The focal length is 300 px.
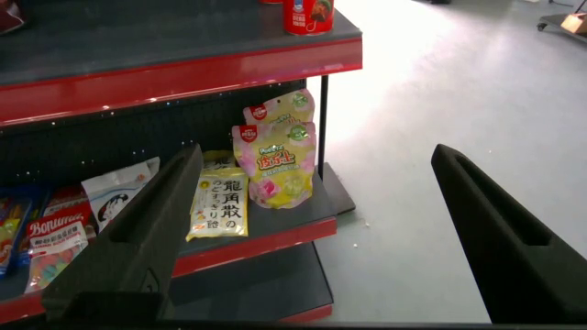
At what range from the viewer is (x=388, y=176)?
5.063 ft

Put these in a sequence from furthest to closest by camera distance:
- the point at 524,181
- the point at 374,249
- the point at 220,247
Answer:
the point at 524,181, the point at 374,249, the point at 220,247

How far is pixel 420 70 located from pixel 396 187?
1.128m

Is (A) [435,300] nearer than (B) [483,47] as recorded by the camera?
Yes

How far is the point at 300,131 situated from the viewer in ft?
2.031

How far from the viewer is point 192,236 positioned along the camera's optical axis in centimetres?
64.1

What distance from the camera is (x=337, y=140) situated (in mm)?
1723

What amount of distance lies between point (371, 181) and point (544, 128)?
45.93 inches

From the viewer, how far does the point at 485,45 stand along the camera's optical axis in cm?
246.1

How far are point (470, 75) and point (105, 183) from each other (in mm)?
2318

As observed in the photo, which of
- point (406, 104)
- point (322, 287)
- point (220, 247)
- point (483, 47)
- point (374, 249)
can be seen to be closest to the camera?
point (220, 247)

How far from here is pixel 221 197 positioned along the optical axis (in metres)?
0.707

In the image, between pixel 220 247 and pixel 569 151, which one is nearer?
pixel 220 247

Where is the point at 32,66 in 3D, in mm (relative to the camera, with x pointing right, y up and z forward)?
(-290, 110, 335)

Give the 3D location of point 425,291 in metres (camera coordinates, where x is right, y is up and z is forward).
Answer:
(0.490, -0.475, 1.155)

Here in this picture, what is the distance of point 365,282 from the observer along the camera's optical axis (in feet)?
3.829

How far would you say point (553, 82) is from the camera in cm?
212.2

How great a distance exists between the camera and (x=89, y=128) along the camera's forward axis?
27.44 inches

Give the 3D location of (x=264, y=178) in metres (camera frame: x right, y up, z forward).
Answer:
(-0.066, -0.028, 0.658)

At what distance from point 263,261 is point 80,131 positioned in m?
0.667

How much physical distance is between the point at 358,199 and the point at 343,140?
0.414 metres

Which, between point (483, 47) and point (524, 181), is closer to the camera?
point (524, 181)

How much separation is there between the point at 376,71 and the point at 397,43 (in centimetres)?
51.3
